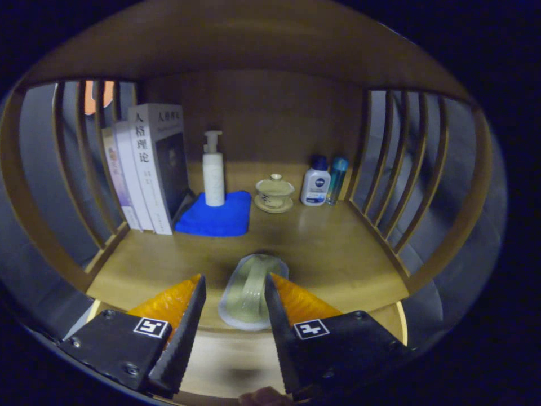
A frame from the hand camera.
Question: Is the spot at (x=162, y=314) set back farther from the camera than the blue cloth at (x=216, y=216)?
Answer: Nope

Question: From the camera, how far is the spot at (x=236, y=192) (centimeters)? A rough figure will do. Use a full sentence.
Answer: The camera sees the spot at (x=236, y=192) at a depth of 44 cm.

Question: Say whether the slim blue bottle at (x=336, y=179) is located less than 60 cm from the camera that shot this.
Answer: Yep

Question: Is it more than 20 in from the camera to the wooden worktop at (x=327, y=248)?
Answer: Nope

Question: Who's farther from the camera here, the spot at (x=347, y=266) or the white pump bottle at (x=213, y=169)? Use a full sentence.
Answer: From the camera's viewpoint, the farther of the spot at (x=347, y=266) and the white pump bottle at (x=213, y=169) is the white pump bottle at (x=213, y=169).

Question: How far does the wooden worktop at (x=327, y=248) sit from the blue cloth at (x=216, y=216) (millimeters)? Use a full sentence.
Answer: The distance separating the blue cloth at (x=216, y=216) and the wooden worktop at (x=327, y=248) is roughly 221 mm.

